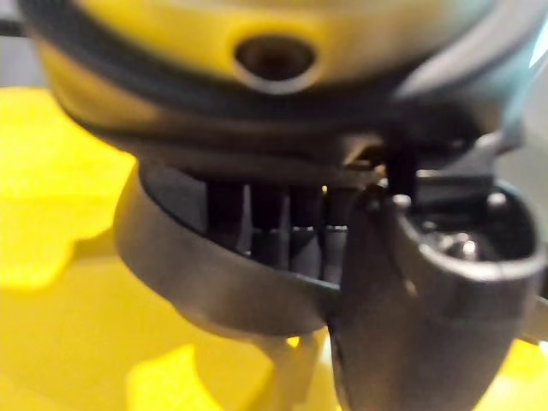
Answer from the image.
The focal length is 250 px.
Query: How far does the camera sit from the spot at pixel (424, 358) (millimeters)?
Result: 50 millimeters
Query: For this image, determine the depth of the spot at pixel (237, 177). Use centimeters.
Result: 7.9 centimeters
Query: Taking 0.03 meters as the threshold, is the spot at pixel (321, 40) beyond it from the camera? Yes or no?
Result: Yes
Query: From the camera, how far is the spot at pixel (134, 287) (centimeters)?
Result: 11.3 centimeters
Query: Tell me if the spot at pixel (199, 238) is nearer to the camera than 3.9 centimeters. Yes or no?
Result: No
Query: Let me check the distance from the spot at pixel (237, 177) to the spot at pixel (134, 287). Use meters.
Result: 0.075 meters
